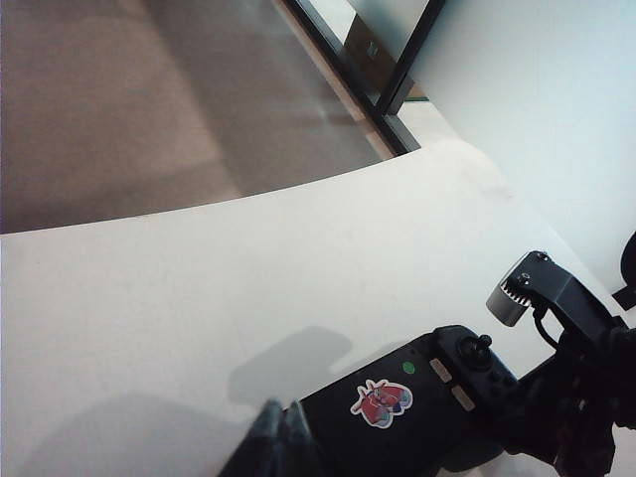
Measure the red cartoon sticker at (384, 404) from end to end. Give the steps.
Actual size ~ 3.5 cm
Endpoints: (359, 395), (404, 411)
Size in pixels = sqrt((404 - 359)**2 + (411 - 395)**2) = 48 px
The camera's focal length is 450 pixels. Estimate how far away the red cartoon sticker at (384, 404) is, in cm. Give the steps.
Distance from the camera = focal length * actual size / size in pixels = 450 * 3.5 / 48 = 32.8 cm
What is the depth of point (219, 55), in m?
1.721
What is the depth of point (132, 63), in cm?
152.5
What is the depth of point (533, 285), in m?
0.298
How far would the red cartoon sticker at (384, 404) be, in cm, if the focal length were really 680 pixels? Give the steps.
Distance from the camera = focal length * actual size / size in pixels = 680 * 3.5 / 48 = 49.6 cm
